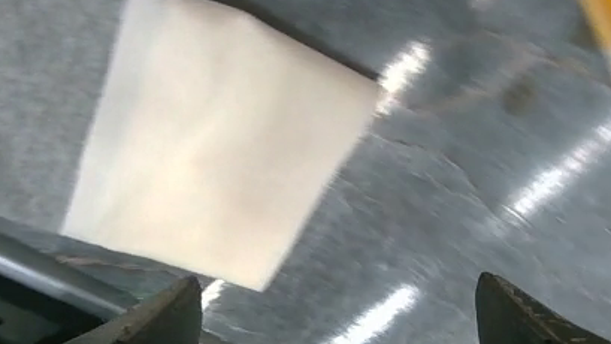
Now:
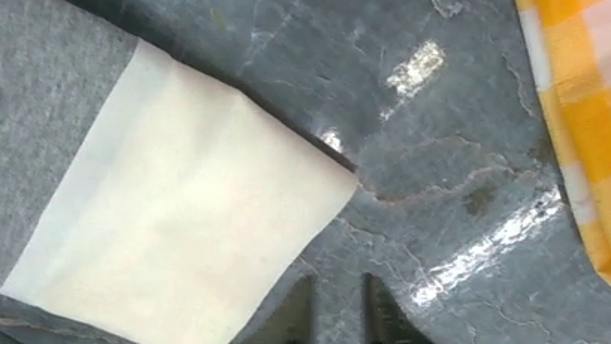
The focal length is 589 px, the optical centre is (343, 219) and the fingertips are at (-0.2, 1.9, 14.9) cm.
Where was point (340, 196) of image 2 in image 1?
[367, 110]
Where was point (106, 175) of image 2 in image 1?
[133, 114]
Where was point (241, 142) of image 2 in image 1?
[256, 66]
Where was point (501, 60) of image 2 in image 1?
out of view
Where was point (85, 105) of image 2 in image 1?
[98, 46]
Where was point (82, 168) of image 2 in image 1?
[109, 109]
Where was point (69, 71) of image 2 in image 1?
[76, 14]
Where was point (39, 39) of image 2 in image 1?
out of view
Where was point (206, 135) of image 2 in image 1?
[221, 62]
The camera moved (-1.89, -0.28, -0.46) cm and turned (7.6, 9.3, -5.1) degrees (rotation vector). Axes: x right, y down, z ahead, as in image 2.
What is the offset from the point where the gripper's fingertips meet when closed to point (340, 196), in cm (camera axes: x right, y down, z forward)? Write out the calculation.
In image 1: (367, 110)
Lens distortion: small
With the camera's turn undone = (367, 110) rotated by (-7.6, -9.3, 5.1) degrees = (277, 187)
Shift in x = 277 - 340 = -63 px
Pixels from centre = 277 - 343 = -66 px
Depth = (focal length × move right - pixels from centre × move ahead) / shift = (589 × (-1.89) - (-66) × (-0.46)) / (-63) = (-1113.21 - 30.36) / (-63) = -1143.57 / (-63) = 18.2 cm
Right of the camera = (x - centre x) × depth / focal length = (340 - 343) × 18.2 / 589 = -0.1 cm
Down from the camera = (y - centre y) × depth / focal length = (196 - 219) × 18.2 / 589 = -0.7 cm
From the fingertips = (right, down, depth) - fingertips = (-0.1, -0.7, 18.2) - (-0.2, 1.9, 14.9) = (0.1, -2.6, 3.3) cm
Would closing now pinch that exact spot? no
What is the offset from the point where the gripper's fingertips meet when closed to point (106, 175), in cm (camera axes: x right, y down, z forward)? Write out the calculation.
In image 1: (133, 114)
Lens distortion: small
With the camera's turn undone = (133, 114) rotated by (-7.6, -9.3, 5.1) degrees = (30, 165)
Shift in x = 30 - 106 = -76 px
Pixels from centre = 30 - 343 = -313 px
Depth = (focal length × move right - pixels from centre × move ahead) / shift = (589 × (-1.89) - (-313) × (-0.46)) / (-76) = (-1113.21 - 143.98) / (-76) = -1257.19 / (-76) = 16.5 cm
Right of the camera = (x - centre x) × depth / focal length = (106 - 343) × 16.5 / 589 = -6.6 cm
Down from the camera = (y - centre y) × depth / focal length = (175 - 219) × 16.5 / 589 = -1.2 cm
From the fingertips = (right, down, depth) - fingertips = (-6.6, -1.2, 16.5) - (-0.2, 1.9, 14.9) = (-6.4, -3.1, 1.6) cm
Would closing now pinch that exact spot? no
